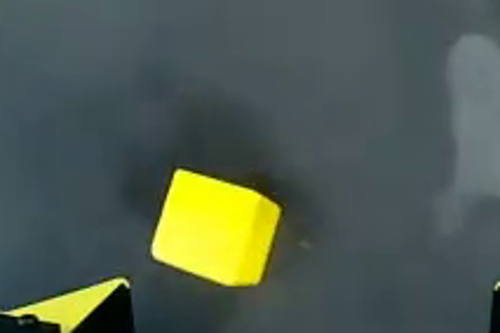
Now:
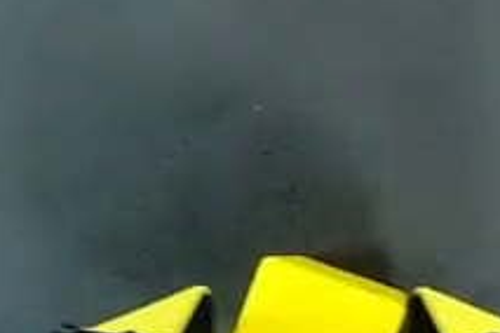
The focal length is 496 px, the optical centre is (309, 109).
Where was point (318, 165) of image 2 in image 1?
[218, 126]
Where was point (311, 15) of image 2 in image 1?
[213, 29]
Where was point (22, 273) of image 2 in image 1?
[19, 224]
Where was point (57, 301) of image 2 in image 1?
[45, 240]
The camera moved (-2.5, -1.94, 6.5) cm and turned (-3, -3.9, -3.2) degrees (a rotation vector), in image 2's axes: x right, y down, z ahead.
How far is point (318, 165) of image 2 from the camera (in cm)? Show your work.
In image 1: (218, 126)
Lens distortion: small
Without the rotation = (218, 126) rotated by (3, 3.9, 3.2) degrees = (252, 96)
Parallax in y = 96 - 165 = -69 px
Pixels from centre = 96 - 109 = -13 px
Depth = (focal length · move down - pixels from centre · move ahead) / parallax = (496 · (-1.94) - (-13) · 6.5) / (-69) = (-962.24 - (-84.5)) / (-69) = -877.74 / (-69) = 12.7 cm
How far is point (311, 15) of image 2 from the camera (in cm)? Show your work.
In image 1: (213, 29)
Lens distortion: small
Without the rotation = (213, 29) rotated by (3, 3.9, 3.2) degrees = (252, -1)
Parallax in x = 252 - 311 = -59 px
Pixels from centre = 252 - 309 = -57 px
Depth = (focal length · move right - pixels from centre · move ahead) / parallax = (496 · (-2.5) - (-57) · 6.5) / (-59) = (-1240 - (-370.5)) / (-59) = -869.5 / (-59) = 14.7 cm
